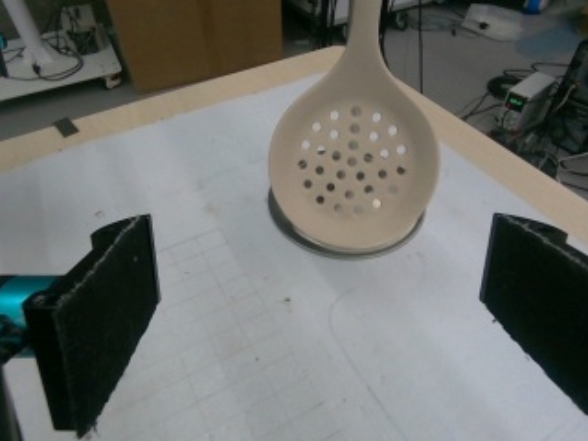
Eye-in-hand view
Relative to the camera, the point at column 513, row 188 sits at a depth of 40.0 centimeters.
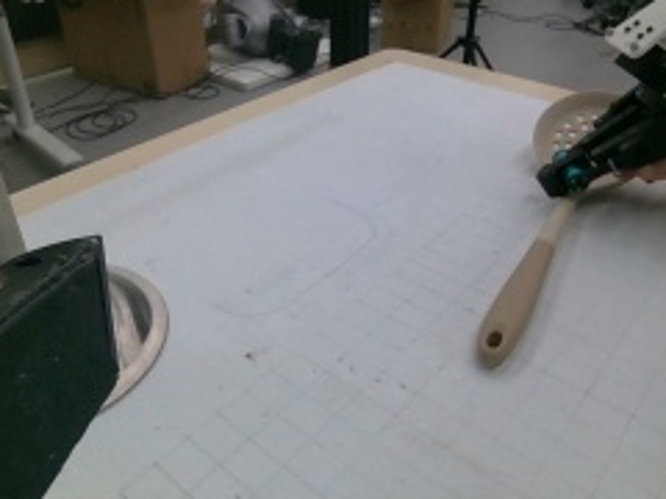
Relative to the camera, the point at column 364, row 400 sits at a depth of 32.4 centimeters.
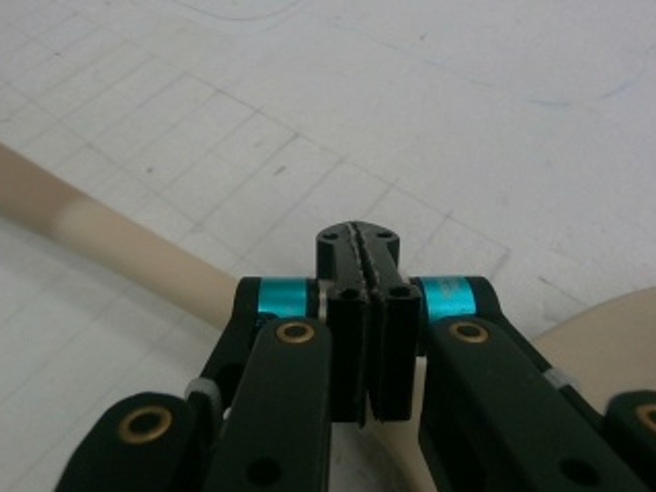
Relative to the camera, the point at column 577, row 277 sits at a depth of 12.1 centimeters.
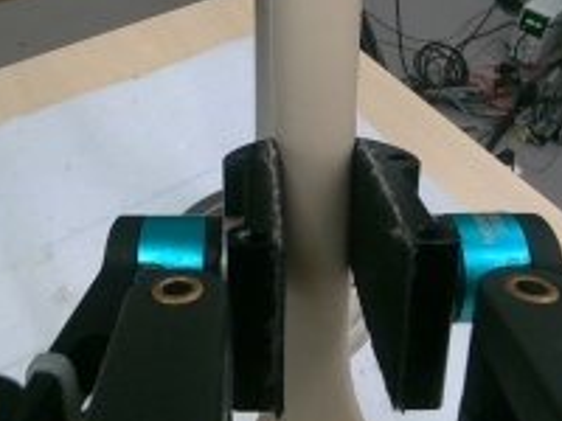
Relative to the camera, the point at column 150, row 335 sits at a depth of 6.1 centimeters.
